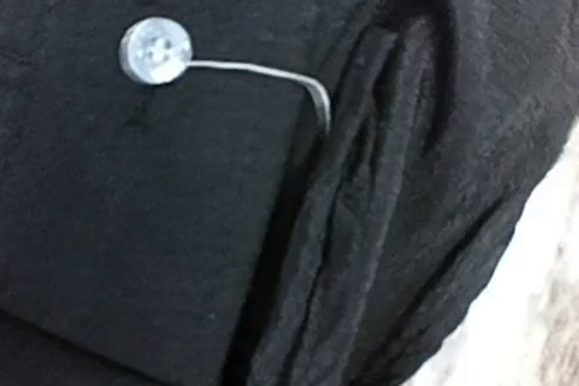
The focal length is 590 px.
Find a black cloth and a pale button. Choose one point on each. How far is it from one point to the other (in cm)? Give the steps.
Black cloth: at (174, 281), depth ≈ 9.6 cm
Pale button: at (155, 50), depth ≈ 10.2 cm
Offset in the image plane ≈ 4.0 cm
Depth offset = 10.2 − 9.6 = 0.6 cm
Total distance = √(offset in the image plane² + depth offset²) = √(4.0² + 0.6²) = 4.0 cm
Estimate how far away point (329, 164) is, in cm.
9.6
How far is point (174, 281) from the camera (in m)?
0.096
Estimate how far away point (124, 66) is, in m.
0.102
